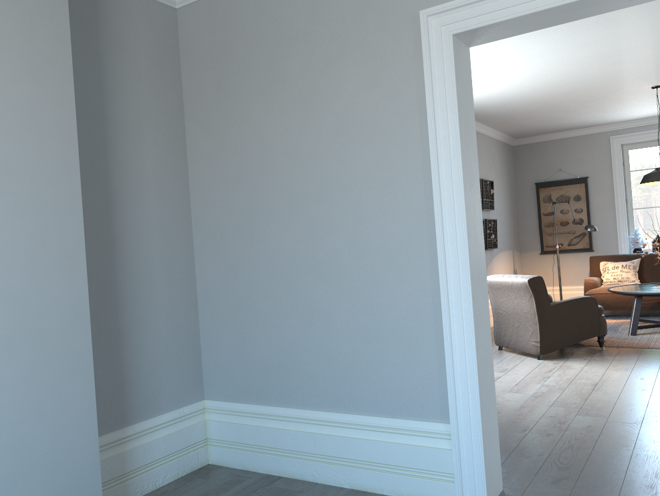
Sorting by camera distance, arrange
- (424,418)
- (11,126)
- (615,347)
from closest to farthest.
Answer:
(11,126) < (424,418) < (615,347)

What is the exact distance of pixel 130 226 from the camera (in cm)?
310

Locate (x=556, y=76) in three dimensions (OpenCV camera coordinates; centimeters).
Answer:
(226, -171, 591)

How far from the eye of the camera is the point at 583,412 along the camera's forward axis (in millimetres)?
3853

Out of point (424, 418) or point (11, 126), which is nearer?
point (11, 126)

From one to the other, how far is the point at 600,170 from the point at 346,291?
7.31 meters

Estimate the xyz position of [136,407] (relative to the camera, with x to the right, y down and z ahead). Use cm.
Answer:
(-100, 83, 307)

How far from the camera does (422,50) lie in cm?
263

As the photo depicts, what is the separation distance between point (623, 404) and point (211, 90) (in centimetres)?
333

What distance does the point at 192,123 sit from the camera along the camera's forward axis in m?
3.45

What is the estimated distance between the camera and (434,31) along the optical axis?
2.62m

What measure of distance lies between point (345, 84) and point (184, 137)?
3.62 feet

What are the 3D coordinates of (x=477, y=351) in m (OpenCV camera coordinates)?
(0.64, 0.45, 2.59)

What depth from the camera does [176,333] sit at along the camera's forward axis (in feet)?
10.9

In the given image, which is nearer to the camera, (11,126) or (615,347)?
(11,126)

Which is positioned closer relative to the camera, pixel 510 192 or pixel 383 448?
pixel 383 448

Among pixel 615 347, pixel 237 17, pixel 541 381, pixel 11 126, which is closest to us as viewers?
pixel 11 126

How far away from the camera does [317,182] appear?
3001mm

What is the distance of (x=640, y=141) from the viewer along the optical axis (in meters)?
8.61

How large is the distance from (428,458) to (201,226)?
177 cm

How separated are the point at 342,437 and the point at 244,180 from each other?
145cm

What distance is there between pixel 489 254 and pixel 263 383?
5.63 metres

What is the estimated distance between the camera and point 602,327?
5.76 meters
